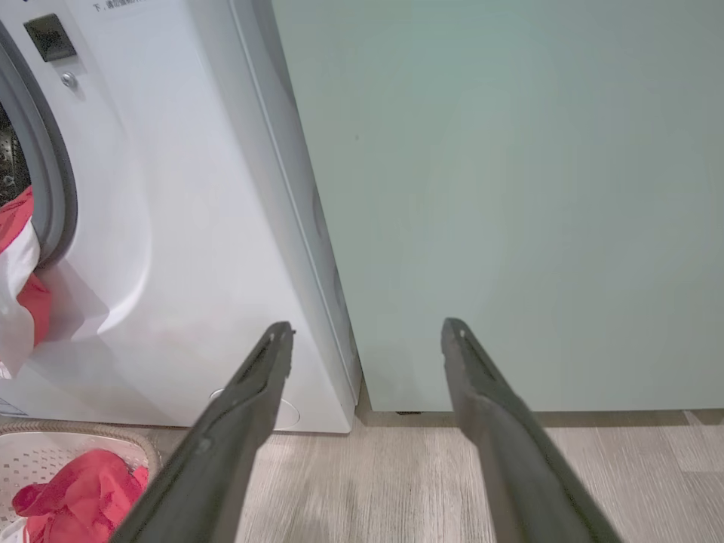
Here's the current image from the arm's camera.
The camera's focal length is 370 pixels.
In this photo, of the pale green cabinet near (560, 188) and the spot at pixel (338, 435), the more distant one is the spot at pixel (338, 435).
In this photo, of the spot at pixel (385, 330) and the washing machine near (183, 227), the more distant one is the spot at pixel (385, 330).
In this photo, of the spot at pixel (547, 233) and the spot at pixel (190, 409), the more distant one is the spot at pixel (190, 409).
In this photo, of the spot at pixel (627, 381) and the spot at pixel (105, 69), the more distant one is the spot at pixel (627, 381).
The camera's distance to the spot at pixel (264, 144) comes out to 23.5 centimetres.
distance from the spot at pixel (385, 330) to the washing machine near (183, 227) is roughly 18.5 centimetres
A string stretched from the pale green cabinet near (560, 188) to the spot at pixel (190, 409) would measure 48.5 centimetres.
